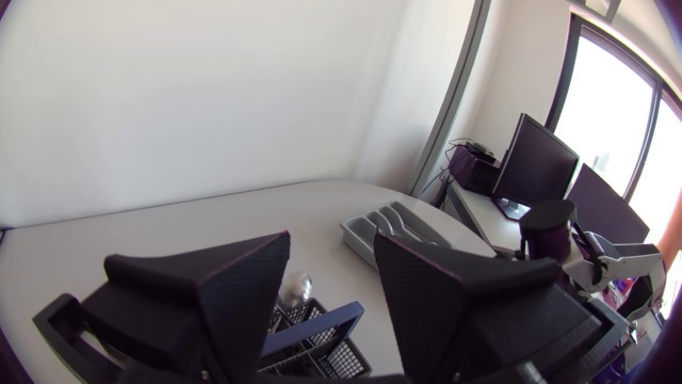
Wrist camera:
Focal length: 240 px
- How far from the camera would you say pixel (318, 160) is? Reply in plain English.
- The distance from the camera to pixel (318, 160) is 88.0 centimetres.
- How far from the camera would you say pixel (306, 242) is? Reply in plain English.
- The distance from the camera to pixel (306, 242) is 60.6 centimetres.
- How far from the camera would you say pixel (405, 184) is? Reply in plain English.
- The distance from the camera to pixel (405, 184) is 147.5 centimetres.
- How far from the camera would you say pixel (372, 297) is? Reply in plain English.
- The distance from the camera to pixel (372, 297) is 49.8 centimetres.
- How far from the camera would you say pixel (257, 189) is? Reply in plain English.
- The distance from the camera to pixel (257, 189) is 76.9 centimetres.
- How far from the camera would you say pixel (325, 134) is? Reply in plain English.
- The distance from the camera to pixel (325, 134) is 83.7 centimetres.
